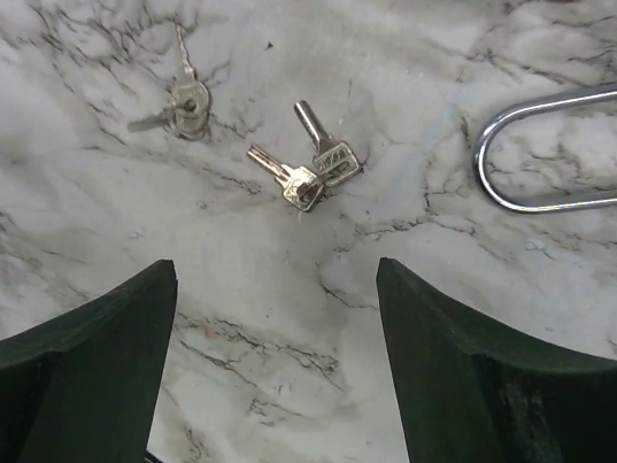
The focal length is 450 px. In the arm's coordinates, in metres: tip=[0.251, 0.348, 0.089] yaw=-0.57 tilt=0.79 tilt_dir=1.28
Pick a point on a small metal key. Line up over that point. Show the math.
Small metal key: pixel (303, 188)
Where the gripper would land: (319, 236)
Error right in the image: about -0.007 m
Error up in the image: about 0.023 m
Image right, in the arm's axes = (cos(yaw), sin(yaw)) = (cos(-0.57), sin(-0.57)) = (0.842, -0.540)
Image up, in the arm's axes = (-sin(yaw), cos(yaw)) = (0.540, 0.842)
Move = error right * image right + error up * image up = -0.007 * (0.842, -0.540) + 0.023 * (0.540, 0.842) = (0.007, 0.023) m
Target = tip + move = (0.251, 0.348) + (0.007, 0.023) = (0.258, 0.371) m
Distance to move = sqrt(0.007^2 + 0.023^2) = 0.024 m
Lined up already (within 0.02 m)? 0.024 >= 0.02, so no
